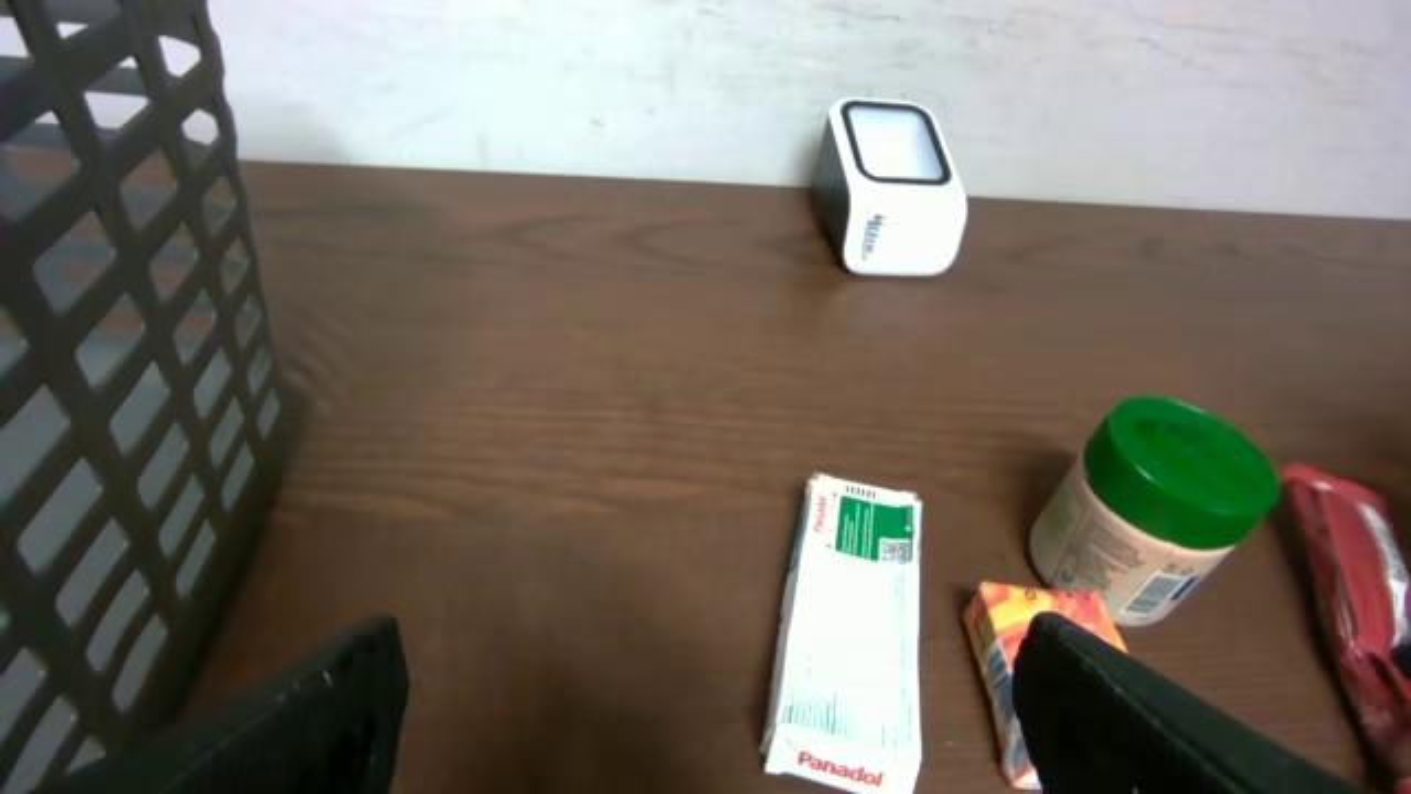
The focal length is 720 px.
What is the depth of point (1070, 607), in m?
0.286
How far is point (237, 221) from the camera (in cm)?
24.8
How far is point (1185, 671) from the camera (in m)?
0.307
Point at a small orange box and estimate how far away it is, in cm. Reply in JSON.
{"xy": [1006, 605], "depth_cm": 28.7}
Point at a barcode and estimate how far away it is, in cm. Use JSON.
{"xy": [894, 550], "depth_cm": 31.0}
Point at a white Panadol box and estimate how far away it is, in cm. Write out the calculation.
Location: (845, 702)
Edge pixels: (781, 625), (917, 643)
Span in pixels = √((917 - 781)² + (643 - 625)²) = 137 px
Actual span ≈ 5.3 cm
Depth = focal length · actual span / span in pixels = 720 · 5.3 / 137 = 27.9 cm
